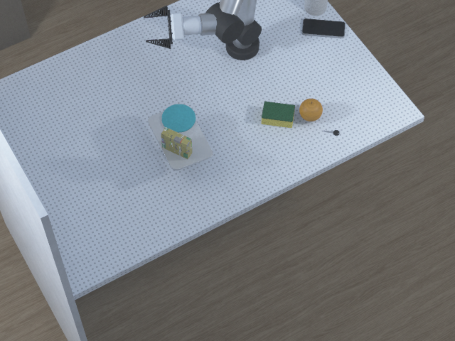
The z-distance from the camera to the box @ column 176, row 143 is 2.96 metres.
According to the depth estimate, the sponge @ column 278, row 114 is 3.15 metres from the camera.
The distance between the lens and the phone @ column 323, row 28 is 3.37 metres.
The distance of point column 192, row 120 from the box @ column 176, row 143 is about 0.14 metres.
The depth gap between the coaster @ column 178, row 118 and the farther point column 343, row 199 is 0.94 metres.
